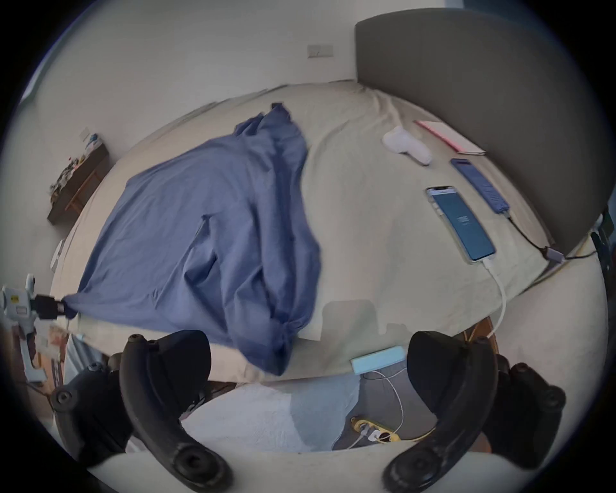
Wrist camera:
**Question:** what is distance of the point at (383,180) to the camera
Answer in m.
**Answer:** 0.282 m.

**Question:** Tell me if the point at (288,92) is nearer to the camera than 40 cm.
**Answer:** No.

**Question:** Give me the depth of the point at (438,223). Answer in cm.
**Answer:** 22.4 cm.

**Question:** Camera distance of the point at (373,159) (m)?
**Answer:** 0.322 m.

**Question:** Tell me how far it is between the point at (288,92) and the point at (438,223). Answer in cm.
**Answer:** 104.1 cm.

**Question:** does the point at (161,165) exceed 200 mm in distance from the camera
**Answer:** Yes.

